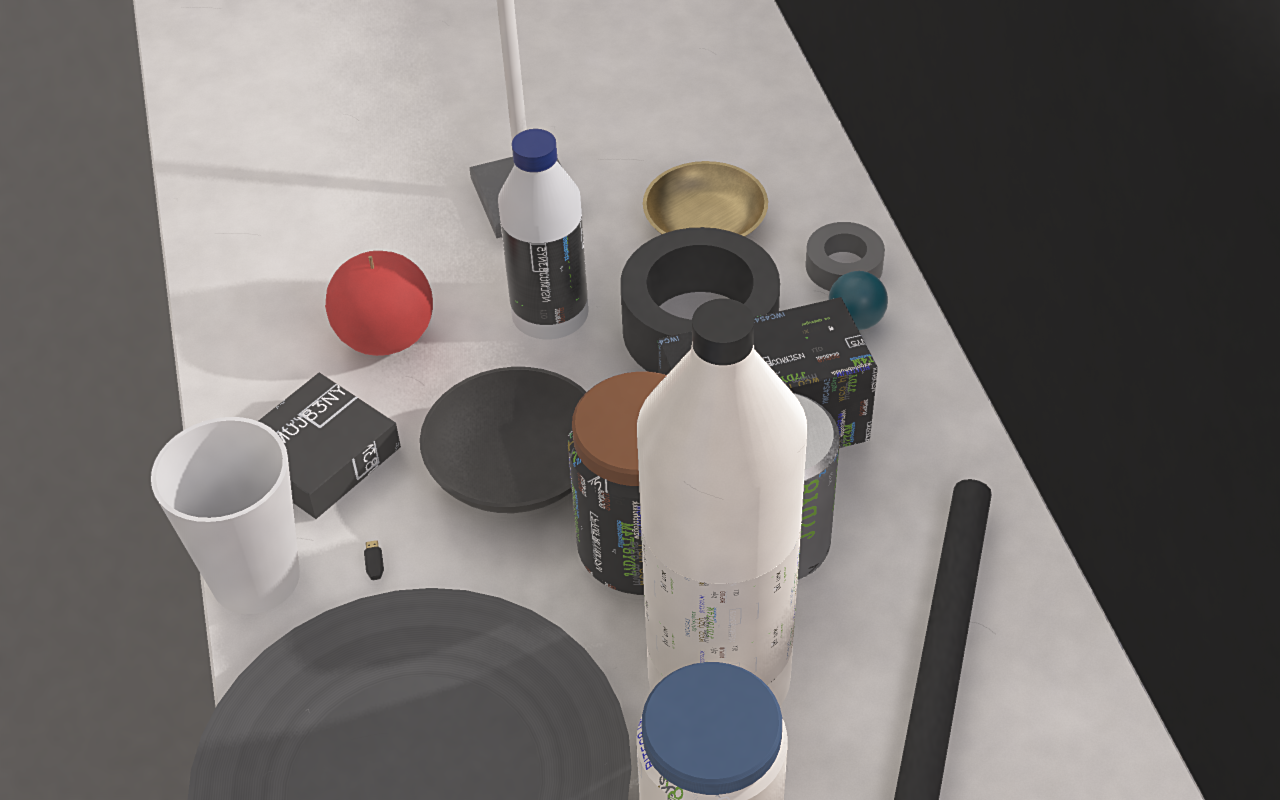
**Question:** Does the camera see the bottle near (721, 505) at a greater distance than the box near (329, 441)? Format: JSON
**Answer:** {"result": false}

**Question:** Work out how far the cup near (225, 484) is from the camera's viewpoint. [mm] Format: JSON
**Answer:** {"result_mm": 1105}

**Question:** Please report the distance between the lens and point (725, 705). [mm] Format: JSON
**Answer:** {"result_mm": 926}

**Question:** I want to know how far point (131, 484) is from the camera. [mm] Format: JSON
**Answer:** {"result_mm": 2085}

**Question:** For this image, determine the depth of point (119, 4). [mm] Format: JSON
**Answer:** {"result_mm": 2738}

